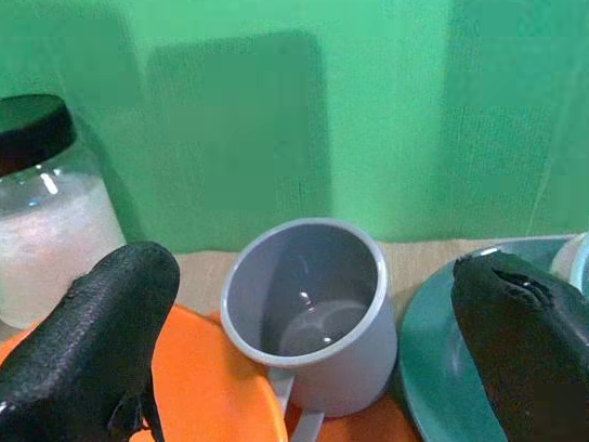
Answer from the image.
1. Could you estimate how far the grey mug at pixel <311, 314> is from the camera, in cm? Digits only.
25.6
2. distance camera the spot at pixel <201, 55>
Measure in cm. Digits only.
29.8
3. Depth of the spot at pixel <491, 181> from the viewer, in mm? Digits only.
334
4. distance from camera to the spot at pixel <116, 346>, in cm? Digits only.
6.8
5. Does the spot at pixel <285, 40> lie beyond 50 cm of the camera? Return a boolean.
false
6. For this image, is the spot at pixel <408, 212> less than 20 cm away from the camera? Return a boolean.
false
